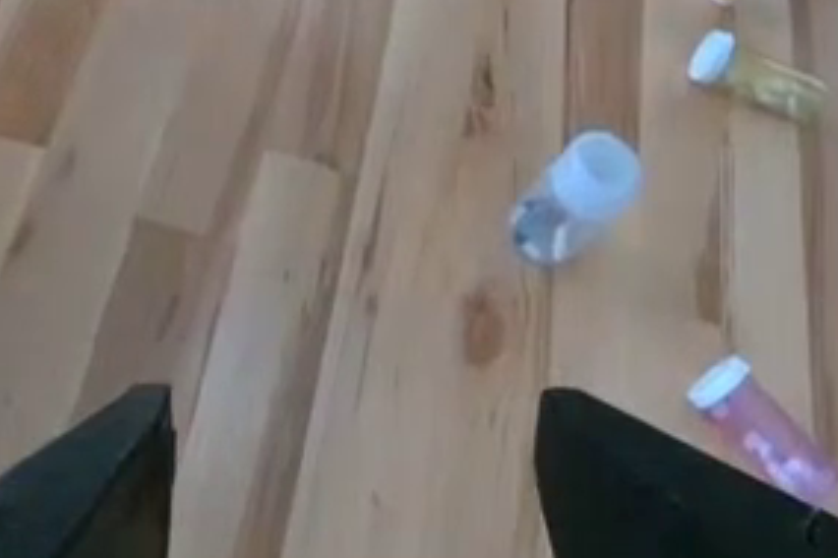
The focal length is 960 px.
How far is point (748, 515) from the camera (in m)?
0.074
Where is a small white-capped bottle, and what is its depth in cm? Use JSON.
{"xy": [585, 190], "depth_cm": 38.0}
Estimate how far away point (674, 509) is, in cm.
7.7
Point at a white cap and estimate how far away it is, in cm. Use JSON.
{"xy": [730, 373], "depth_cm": 40.1}
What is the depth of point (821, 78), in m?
0.513
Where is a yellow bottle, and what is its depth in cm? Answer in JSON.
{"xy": [768, 84], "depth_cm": 49.6}
